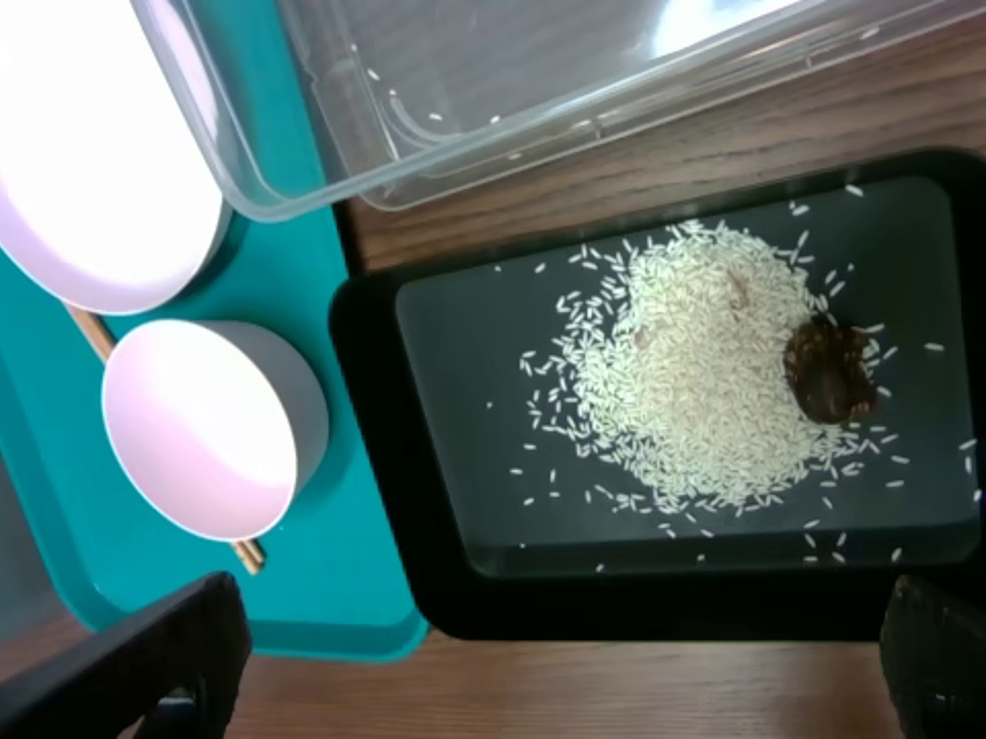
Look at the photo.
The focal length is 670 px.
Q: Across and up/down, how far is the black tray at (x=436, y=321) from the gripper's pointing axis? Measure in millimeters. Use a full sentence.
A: The gripper should go 63 mm to the left and 45 mm down.
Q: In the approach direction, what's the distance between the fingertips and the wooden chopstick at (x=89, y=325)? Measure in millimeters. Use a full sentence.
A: Ignoring sideways offset, the wooden chopstick at (x=89, y=325) is ahead of the fingertips along the gripper's pointing direction by 294 mm.
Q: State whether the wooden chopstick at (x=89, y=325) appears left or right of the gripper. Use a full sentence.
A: The side of the gripper that the wooden chopstick at (x=89, y=325) is on is the left.
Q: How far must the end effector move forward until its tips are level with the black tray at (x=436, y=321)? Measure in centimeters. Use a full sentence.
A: Depth-wise, along the approach, the black tray at (x=436, y=321) lies in front of the fingers by 23.6 cm.
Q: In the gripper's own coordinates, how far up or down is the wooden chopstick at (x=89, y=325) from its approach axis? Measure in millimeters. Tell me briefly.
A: Go 69 mm down.
